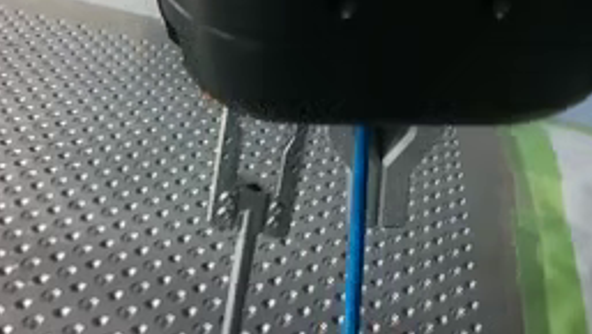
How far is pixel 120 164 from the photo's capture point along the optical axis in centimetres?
48.7

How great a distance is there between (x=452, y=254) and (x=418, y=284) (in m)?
0.05

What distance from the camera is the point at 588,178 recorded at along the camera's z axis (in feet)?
1.96

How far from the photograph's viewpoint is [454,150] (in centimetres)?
59.5

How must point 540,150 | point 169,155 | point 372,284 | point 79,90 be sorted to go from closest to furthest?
point 372,284, point 169,155, point 79,90, point 540,150

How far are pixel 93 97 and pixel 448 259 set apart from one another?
0.30 meters

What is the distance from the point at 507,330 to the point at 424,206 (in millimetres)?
126

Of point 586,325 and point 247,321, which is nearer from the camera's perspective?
point 247,321

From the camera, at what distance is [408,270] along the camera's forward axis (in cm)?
44.2

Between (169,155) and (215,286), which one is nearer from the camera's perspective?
(215,286)

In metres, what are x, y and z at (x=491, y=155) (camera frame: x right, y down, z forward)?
(0.169, -0.010, 0.598)

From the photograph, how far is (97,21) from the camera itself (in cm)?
69.7

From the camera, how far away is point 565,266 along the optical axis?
1.555 feet

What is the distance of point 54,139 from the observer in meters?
0.50

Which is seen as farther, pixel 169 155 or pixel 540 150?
pixel 540 150

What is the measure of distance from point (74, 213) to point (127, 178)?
5.2 centimetres

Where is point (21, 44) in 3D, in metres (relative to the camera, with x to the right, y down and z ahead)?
(-0.237, -0.106, 0.622)

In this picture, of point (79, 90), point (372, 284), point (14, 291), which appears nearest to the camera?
point (14, 291)

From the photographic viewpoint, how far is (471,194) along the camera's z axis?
1.754 ft

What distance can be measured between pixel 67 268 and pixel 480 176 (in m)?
0.33

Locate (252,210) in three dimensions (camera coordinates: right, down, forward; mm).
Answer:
(-17, 17, 270)

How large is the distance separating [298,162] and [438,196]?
11.29 inches

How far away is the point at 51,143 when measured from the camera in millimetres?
495
